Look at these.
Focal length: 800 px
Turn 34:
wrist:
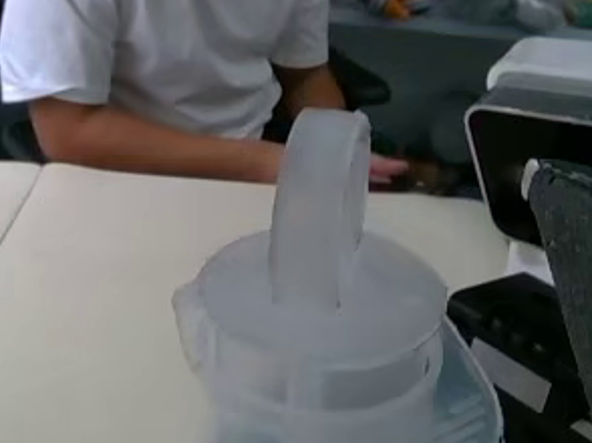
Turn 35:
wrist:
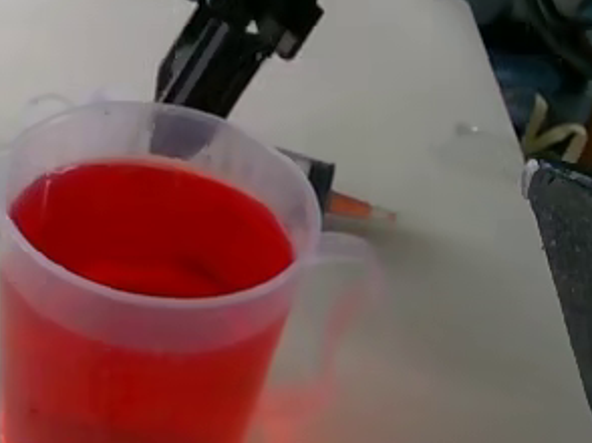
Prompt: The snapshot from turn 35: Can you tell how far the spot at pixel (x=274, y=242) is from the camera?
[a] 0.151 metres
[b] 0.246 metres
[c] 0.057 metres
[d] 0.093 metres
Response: b

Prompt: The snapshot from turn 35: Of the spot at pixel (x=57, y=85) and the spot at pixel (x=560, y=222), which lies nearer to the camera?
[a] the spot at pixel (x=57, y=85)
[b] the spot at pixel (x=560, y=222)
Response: b

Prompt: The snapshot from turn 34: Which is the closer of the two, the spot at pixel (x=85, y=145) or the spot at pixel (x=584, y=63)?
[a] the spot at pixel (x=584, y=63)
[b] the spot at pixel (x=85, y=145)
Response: a

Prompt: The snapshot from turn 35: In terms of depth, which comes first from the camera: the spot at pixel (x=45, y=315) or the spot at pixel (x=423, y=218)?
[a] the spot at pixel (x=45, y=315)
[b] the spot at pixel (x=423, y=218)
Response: a

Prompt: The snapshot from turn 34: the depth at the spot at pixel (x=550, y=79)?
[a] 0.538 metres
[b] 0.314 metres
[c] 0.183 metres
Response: c

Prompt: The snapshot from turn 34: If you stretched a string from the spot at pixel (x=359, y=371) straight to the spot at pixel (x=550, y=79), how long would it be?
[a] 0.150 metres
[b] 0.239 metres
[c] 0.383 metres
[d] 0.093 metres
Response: d

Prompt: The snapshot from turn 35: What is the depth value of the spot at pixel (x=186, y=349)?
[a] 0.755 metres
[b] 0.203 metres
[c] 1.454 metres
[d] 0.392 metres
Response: b

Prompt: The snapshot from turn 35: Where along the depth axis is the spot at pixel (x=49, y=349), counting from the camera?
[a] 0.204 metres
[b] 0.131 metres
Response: a

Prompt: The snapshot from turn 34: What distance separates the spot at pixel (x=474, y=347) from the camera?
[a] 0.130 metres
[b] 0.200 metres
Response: b

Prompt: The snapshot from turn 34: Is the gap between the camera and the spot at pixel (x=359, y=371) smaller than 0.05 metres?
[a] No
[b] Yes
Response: a

